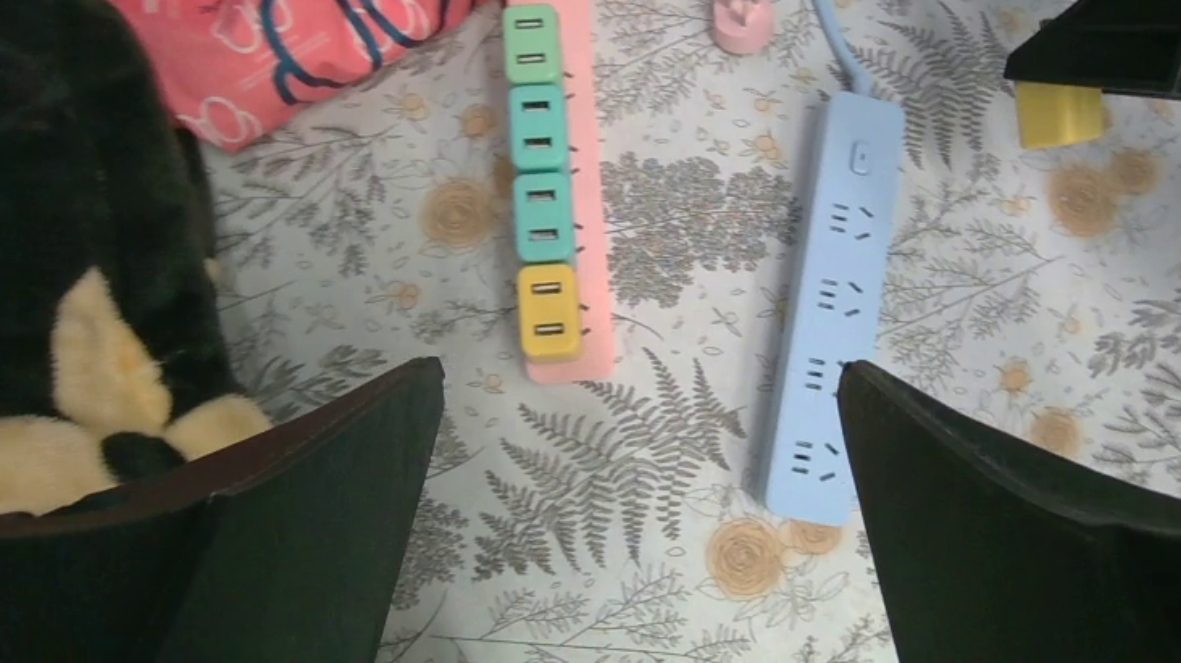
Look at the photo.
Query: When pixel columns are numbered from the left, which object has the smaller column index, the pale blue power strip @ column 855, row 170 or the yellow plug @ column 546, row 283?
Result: The yellow plug
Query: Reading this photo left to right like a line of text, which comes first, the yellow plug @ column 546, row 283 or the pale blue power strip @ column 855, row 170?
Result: The yellow plug
